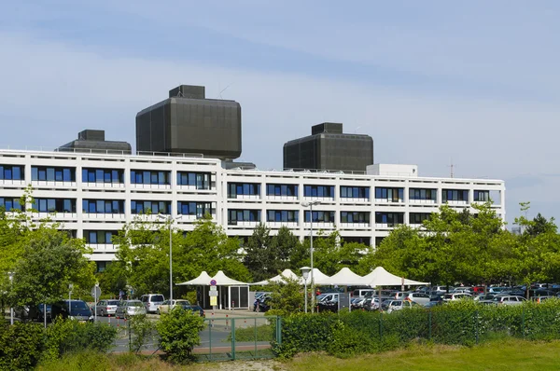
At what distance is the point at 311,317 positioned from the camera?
3522cm

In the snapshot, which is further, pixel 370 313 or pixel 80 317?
pixel 80 317

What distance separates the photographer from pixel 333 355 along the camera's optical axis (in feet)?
115

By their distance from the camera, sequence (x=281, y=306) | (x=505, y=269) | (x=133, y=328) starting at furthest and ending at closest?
(x=505, y=269), (x=281, y=306), (x=133, y=328)

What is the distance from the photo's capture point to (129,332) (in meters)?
32.6

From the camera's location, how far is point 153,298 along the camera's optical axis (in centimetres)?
6950

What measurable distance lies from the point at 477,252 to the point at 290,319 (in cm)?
3569

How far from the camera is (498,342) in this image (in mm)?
38875

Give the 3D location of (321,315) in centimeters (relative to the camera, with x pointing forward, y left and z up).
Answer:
(3550, -175, -547)

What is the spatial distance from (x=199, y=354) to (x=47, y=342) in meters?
5.95

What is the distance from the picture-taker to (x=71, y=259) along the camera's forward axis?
4212cm

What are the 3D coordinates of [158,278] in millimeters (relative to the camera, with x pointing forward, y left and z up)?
(77000, 11107, -8468)

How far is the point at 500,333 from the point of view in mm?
39438

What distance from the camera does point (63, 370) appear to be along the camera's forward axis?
102ft

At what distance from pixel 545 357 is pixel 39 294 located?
23.8m

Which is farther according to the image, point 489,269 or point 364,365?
point 489,269

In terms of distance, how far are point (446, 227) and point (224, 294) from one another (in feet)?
69.1

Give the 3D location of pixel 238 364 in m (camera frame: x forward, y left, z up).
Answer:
(33.56, 1.65, -7.10)

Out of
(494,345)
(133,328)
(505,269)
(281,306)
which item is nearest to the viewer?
(133,328)

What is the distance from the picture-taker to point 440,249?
69188 mm

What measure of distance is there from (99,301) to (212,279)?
10.5m

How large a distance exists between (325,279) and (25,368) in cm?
2842

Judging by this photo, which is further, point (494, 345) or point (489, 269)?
point (489, 269)
